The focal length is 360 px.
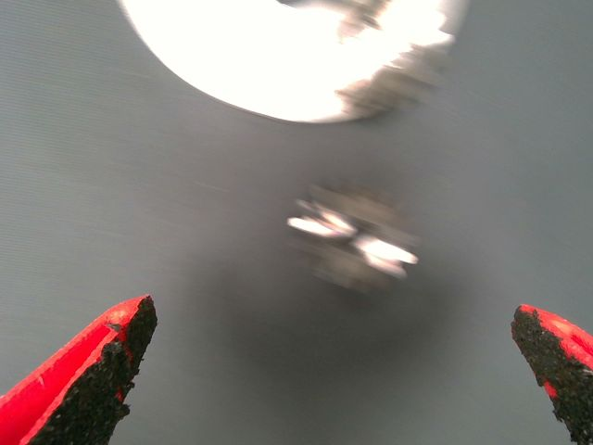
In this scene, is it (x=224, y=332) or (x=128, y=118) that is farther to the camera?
(x=224, y=332)

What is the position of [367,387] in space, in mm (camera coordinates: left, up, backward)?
(-34, -84, -188)

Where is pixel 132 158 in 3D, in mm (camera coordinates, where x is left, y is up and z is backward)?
(73, 30, -154)

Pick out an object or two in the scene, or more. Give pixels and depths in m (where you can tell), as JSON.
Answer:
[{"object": "plate", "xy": [278, 57], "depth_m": 0.149}, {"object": "smaller gear", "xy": [357, 236]}]

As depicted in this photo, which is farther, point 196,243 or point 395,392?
point 395,392

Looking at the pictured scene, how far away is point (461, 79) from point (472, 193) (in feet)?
0.179

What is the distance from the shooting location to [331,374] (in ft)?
0.601

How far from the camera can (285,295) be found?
0.173 metres

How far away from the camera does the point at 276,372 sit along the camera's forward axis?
0.179 m

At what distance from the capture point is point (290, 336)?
0.176 m

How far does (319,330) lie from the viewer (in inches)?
7.01

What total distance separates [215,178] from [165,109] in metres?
0.035

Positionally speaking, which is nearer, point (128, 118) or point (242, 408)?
point (128, 118)

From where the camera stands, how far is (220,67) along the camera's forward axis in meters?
0.148

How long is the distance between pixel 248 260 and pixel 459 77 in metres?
0.131

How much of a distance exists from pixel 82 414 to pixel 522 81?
211mm

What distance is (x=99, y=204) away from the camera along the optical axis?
0.509 ft

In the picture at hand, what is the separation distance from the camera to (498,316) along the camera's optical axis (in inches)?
7.61
